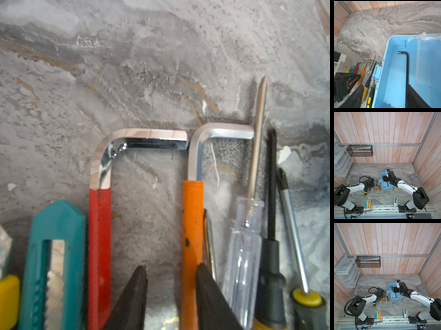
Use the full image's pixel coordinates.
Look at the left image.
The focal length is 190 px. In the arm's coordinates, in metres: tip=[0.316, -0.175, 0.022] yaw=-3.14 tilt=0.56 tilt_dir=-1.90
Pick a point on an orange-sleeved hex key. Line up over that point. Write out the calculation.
Orange-sleeved hex key: at (193, 228)
Spot straight below the gripper: (164, 266)
Gap right in the image ≈ 0.014 m
Gap up in the image ≈ 0.022 m
Image right, in the arm's axes = (cos(yaw), sin(yaw)) = (cos(-3.14), sin(-3.14)) = (-1.000, -0.002)
Image up, in the arm's axes = (-sin(yaw), cos(yaw)) = (0.002, -1.000)
Move = gap right * image right + gap up * image up = 0.014 * (-1.000, -0.002) + 0.022 * (0.002, -1.000) = (-0.014, -0.022) m
Target = tip + move = (0.316, -0.175) + (-0.014, -0.022) = (0.302, -0.197) m
Distance to move = sqrt((-0.014)^2 + (-0.022)^2) = 0.026 m
Already lined up (within 0.02 m)? 0.026 >= 0.02, so no
